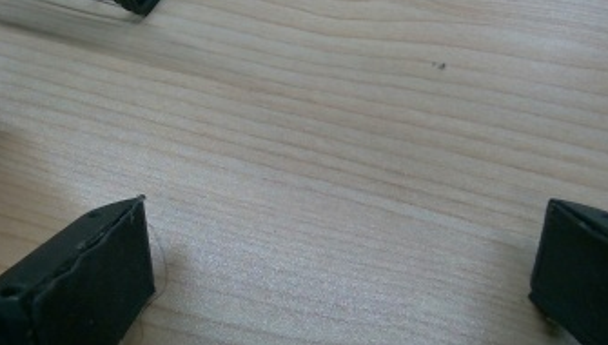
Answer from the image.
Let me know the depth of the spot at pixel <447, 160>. 0.112 meters
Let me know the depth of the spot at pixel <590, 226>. 0.069 meters
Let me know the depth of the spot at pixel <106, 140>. 0.117 meters
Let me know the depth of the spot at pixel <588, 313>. 0.070 meters
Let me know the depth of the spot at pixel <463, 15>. 0.139 meters
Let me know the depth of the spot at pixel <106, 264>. 0.067 meters
